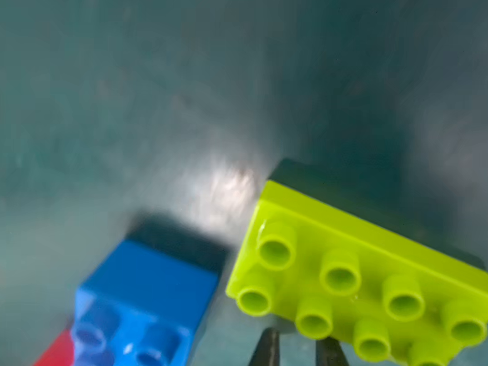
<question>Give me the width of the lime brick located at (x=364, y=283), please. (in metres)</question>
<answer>0.031</answer>
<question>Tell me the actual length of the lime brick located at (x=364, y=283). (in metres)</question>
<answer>0.060</answer>
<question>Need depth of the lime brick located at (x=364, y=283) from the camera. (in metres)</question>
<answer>0.072</answer>
